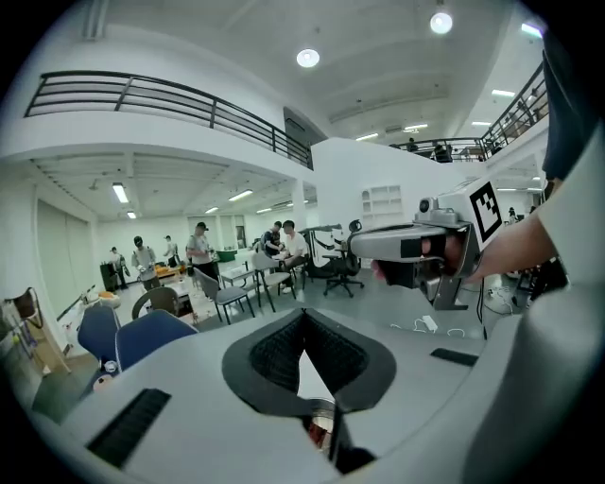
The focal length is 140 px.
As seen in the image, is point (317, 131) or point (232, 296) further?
point (317, 131)

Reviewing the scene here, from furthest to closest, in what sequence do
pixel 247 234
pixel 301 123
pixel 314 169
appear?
1. pixel 247 234
2. pixel 301 123
3. pixel 314 169

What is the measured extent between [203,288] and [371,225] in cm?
405.4

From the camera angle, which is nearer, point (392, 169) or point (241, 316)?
point (241, 316)

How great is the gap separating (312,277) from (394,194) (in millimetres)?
3128

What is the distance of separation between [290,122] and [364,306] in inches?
308.50

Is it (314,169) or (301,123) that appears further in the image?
(301,123)

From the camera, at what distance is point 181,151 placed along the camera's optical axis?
1.623m

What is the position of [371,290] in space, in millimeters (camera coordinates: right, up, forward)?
(1220, -892, 2295)

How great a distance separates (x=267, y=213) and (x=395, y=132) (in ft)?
30.642

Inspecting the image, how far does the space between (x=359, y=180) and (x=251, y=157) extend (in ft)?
9.868

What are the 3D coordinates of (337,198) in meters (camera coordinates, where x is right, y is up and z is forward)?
(1.085, 1.301, 4.346)

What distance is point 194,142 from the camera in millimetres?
1699

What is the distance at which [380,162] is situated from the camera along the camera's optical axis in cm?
352.5

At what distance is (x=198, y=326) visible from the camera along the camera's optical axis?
5.394ft

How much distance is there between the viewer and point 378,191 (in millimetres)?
3612

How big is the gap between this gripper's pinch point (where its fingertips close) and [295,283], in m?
3.258

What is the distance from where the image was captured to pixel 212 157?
81.32 inches

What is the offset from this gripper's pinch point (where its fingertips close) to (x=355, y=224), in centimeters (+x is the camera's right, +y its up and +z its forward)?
(89.8, 31.9, 222.7)

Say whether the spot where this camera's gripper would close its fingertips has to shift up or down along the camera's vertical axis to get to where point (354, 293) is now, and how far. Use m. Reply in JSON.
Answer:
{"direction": "down", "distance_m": 0.877}

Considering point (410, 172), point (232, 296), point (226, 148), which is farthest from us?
point (410, 172)

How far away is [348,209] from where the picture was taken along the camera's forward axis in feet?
13.641

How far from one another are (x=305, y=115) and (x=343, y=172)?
116.82 inches

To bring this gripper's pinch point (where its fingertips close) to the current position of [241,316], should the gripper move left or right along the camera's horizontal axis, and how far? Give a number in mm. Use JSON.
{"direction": "left", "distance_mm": 970}

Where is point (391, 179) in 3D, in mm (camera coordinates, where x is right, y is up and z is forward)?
(2477, 1698, 3422)

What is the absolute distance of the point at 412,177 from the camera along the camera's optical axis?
316.0 centimetres

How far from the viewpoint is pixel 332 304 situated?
2099 mm
